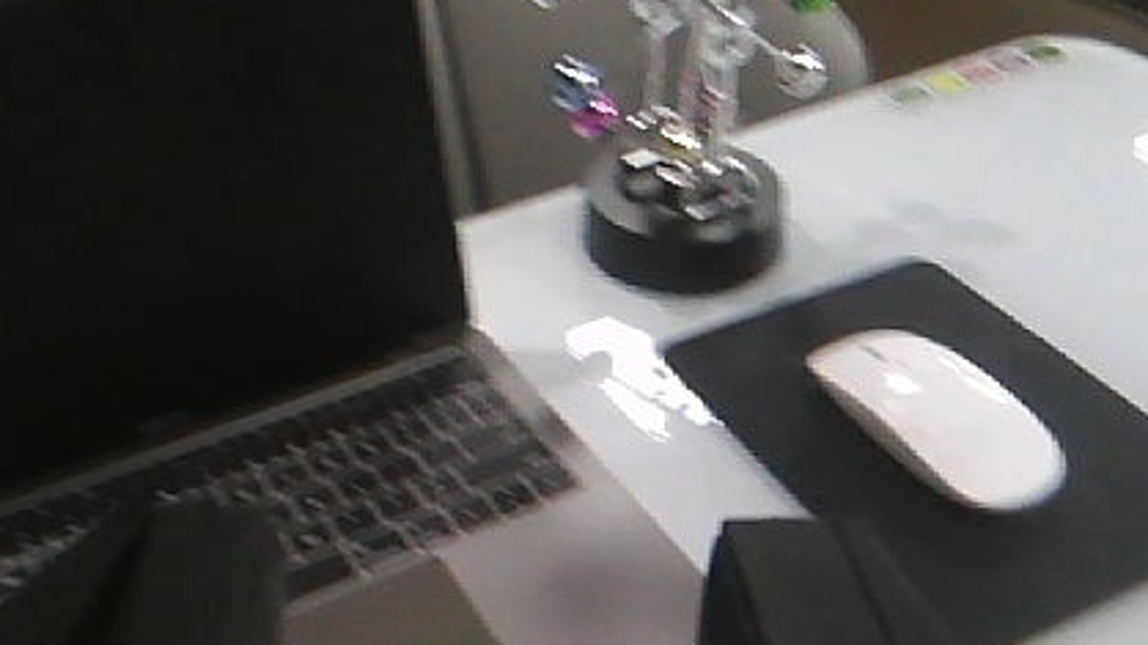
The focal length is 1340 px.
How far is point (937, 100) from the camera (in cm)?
82.8
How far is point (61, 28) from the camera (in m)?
0.50
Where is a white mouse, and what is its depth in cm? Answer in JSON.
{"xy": [937, 413], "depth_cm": 55.9}
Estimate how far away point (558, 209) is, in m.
0.74
